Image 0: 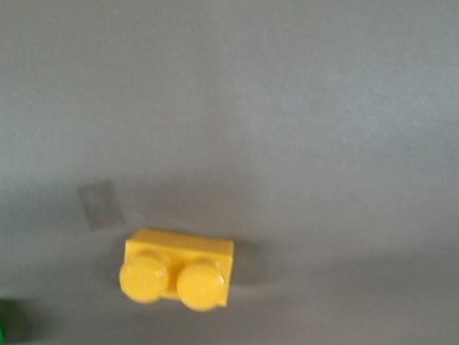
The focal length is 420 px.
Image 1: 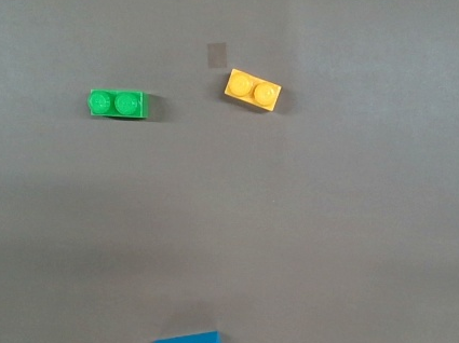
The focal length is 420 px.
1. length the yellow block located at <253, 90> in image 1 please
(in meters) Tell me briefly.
It measures roughly 0.061 m.
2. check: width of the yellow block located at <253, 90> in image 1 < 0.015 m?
No
